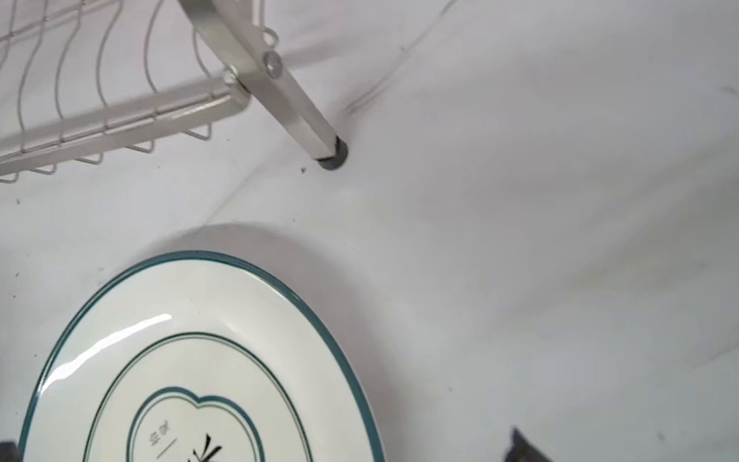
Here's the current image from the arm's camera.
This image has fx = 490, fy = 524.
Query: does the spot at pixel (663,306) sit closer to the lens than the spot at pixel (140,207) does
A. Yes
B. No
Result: A.
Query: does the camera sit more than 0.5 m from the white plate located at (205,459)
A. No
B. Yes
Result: A.
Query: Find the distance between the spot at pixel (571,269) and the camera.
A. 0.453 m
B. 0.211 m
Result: B.
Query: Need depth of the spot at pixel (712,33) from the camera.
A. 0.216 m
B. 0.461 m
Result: A.
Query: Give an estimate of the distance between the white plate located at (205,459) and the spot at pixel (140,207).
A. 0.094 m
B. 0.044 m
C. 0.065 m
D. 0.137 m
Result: D.
